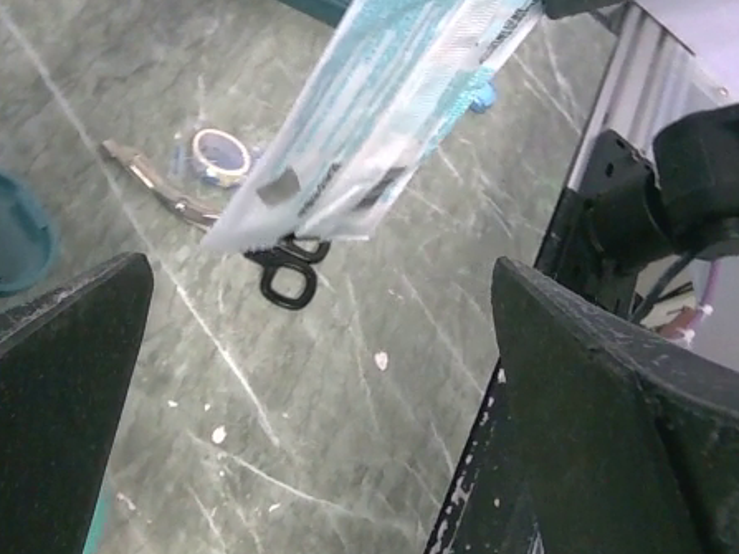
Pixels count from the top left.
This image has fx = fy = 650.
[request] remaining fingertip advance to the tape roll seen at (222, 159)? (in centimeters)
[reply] 18.6
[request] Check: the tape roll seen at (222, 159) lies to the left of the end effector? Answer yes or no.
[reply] yes
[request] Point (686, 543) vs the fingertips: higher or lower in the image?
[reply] lower
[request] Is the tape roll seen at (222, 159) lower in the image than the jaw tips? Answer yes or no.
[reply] no
